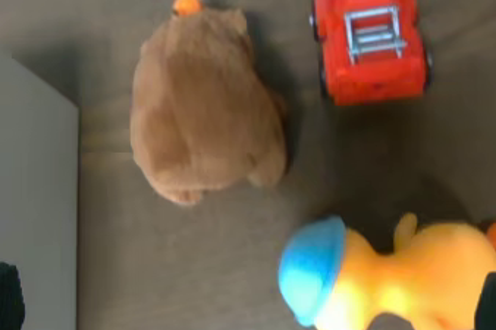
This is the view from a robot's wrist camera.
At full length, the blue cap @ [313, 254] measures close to five centimetres.
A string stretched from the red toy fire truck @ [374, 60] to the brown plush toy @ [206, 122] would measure nine centimetres.
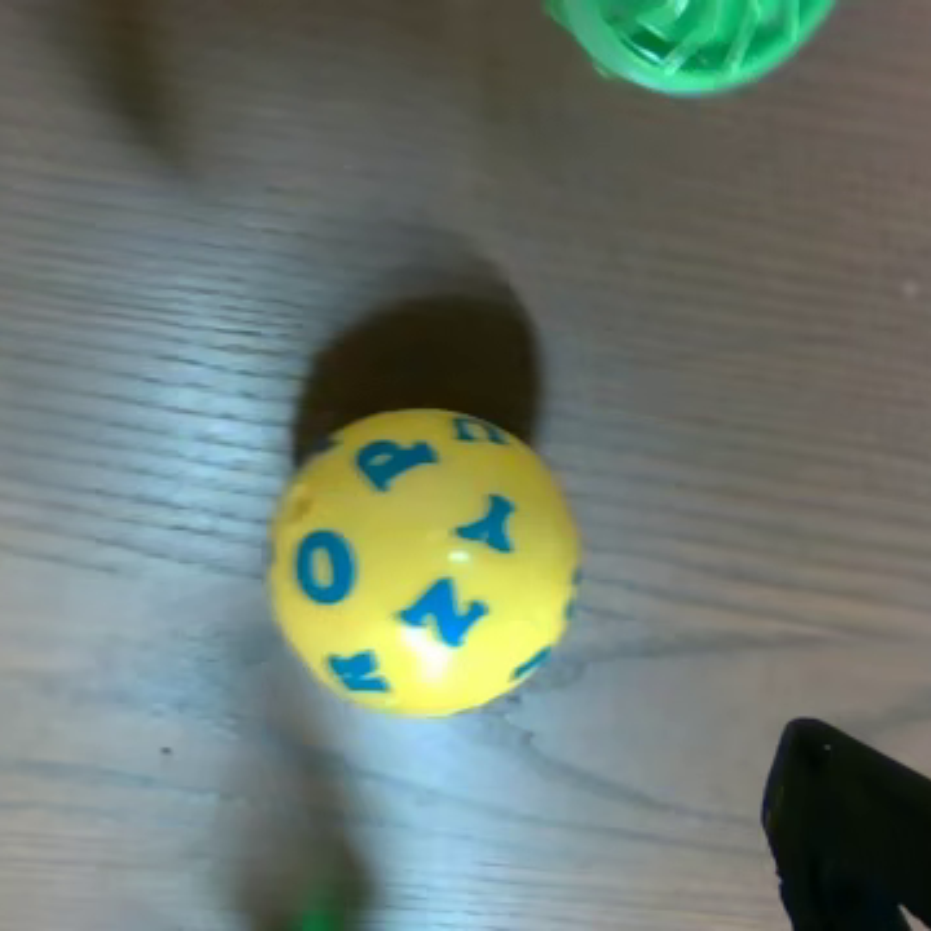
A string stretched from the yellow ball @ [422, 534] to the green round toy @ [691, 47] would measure ten centimetres.
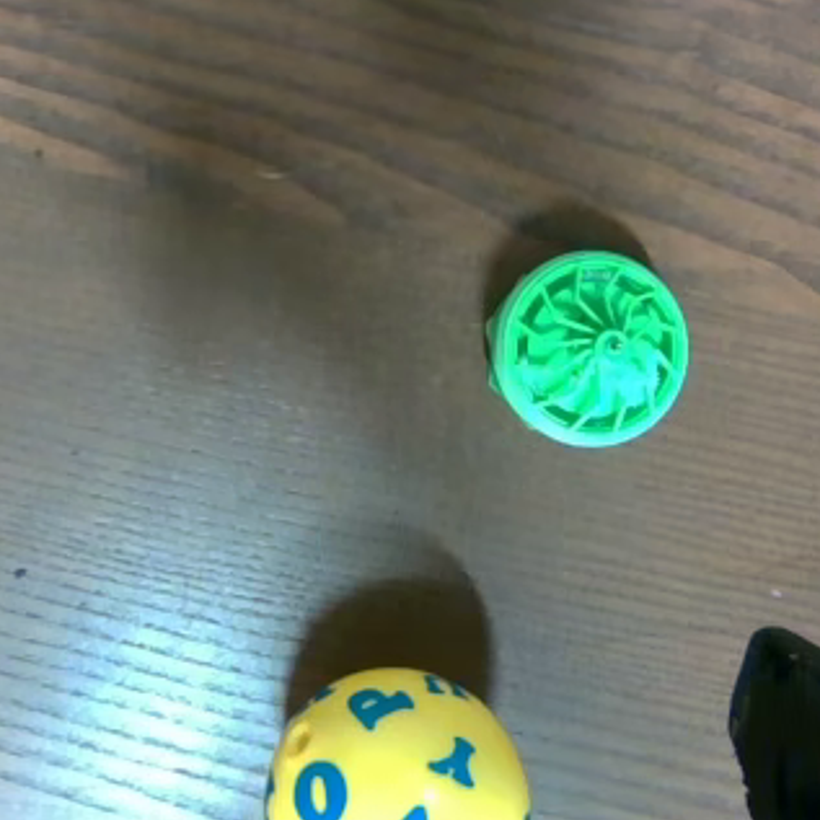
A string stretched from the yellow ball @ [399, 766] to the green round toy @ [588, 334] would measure twelve centimetres.
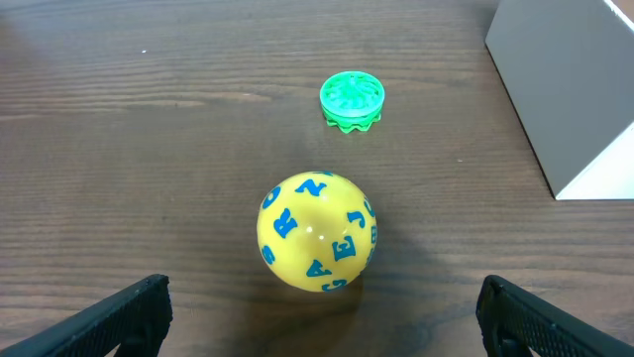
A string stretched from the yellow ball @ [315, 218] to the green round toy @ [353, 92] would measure fourteen centimetres.
